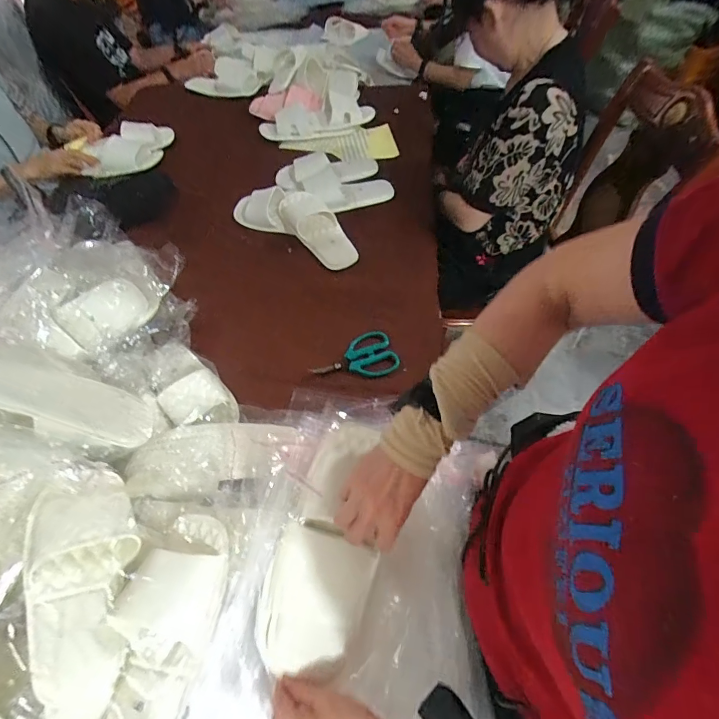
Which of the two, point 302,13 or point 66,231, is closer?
point 66,231

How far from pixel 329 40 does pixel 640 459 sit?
96.32 inches

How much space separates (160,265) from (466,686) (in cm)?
76.9

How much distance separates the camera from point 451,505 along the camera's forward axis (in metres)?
0.498

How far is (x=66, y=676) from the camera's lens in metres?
0.360

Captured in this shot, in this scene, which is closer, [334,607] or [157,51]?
[334,607]

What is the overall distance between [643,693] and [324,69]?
1513 mm

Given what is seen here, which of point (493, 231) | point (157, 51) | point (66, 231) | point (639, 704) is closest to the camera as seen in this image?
point (639, 704)

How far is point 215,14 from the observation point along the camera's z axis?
7.111 ft

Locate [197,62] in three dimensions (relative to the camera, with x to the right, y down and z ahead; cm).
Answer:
(-66.2, -121.5, 161.6)

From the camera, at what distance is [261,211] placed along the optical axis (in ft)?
2.929

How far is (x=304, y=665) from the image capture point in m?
0.400

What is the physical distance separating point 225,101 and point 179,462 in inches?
45.70

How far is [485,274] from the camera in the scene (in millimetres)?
1081

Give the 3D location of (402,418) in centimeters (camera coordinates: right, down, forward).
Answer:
(4.4, 6.2, 41.1)

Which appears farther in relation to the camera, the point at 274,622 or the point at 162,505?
the point at 162,505

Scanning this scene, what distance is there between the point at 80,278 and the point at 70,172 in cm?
54.9

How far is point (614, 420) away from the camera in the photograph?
0.248 m

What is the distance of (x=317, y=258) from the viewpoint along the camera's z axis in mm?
830

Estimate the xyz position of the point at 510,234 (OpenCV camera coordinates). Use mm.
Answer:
(380, -314, 994)

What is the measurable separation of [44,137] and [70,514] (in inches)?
51.04

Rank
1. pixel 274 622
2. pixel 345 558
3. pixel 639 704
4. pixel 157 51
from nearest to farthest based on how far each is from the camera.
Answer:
pixel 639 704 → pixel 274 622 → pixel 345 558 → pixel 157 51

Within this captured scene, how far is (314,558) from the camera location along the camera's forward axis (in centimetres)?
44.7
